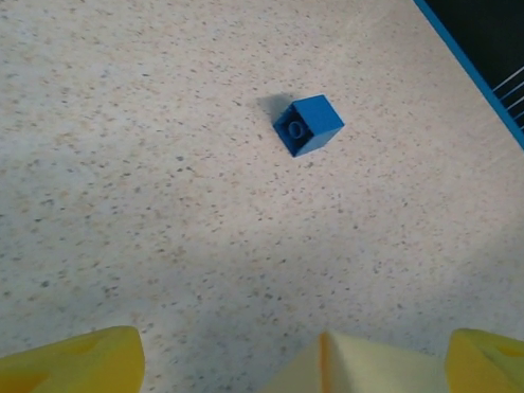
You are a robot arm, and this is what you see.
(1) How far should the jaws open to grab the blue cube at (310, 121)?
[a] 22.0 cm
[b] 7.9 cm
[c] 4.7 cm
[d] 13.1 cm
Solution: c
